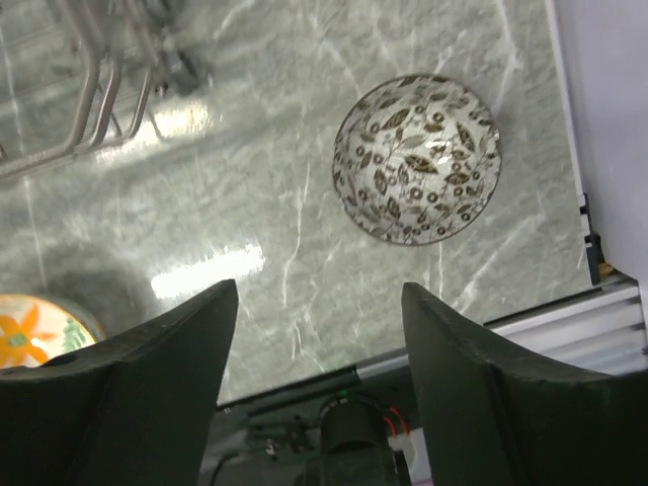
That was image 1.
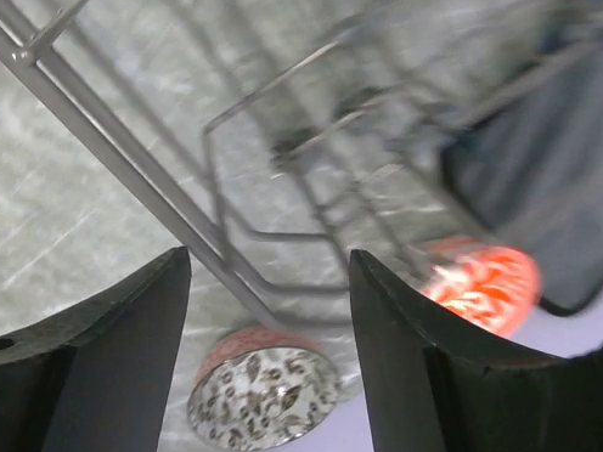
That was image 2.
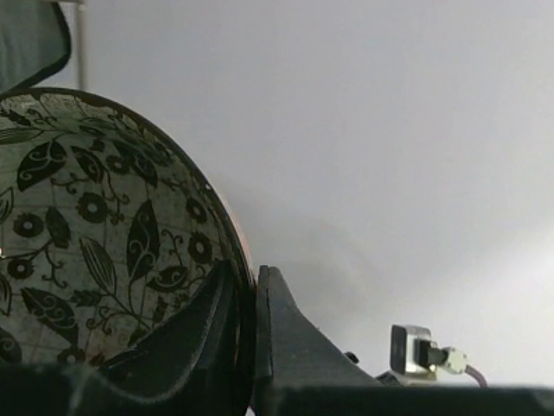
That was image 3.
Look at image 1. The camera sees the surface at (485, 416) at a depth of 0.065 metres.
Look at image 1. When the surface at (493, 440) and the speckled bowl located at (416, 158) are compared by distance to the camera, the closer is the surface at (493, 440).
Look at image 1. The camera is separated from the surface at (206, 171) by 0.329 metres.
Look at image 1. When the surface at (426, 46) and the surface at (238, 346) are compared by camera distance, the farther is the surface at (238, 346).
